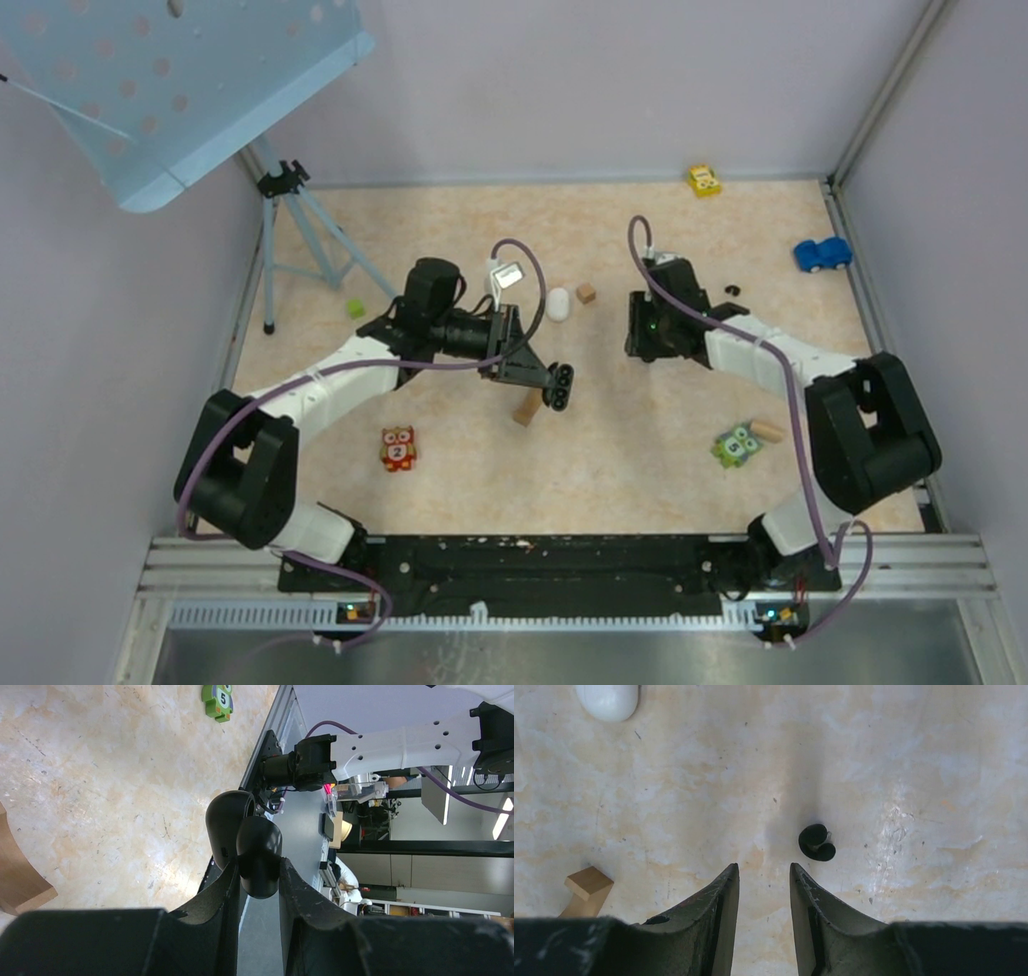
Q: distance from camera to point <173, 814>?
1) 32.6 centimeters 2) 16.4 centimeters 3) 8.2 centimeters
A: 1)
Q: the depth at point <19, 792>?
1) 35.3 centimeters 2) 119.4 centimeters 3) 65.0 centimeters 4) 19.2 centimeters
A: 4)
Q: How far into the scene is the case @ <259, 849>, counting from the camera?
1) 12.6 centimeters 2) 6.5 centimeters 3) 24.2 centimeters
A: 1)
